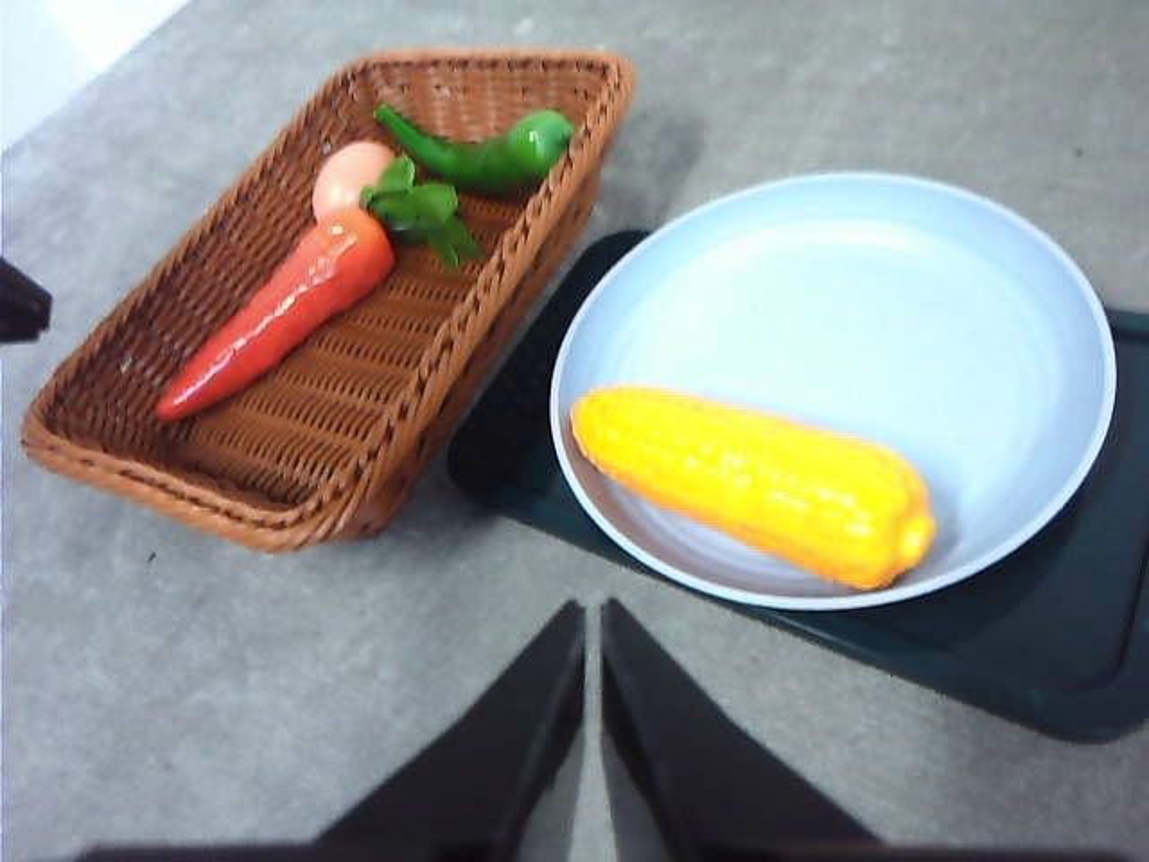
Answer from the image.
* **length estimate for the round pinkish fruit @ 350,175:** 0.051 m.
* **the orange-yellow corn @ 751,483 real-world length:** 0.129 m.
* **the orange-yellow corn @ 751,483 width:** 0.043 m.
* **sensor-to-flat black tray @ 1058,667 distance:** 0.241 m.
* **camera-to-green chili pepper @ 476,155 distance:** 0.410 m.
* **less depth (the brown wicker basket @ 270,439 vs the orange-yellow corn @ 751,483):** The orange-yellow corn.
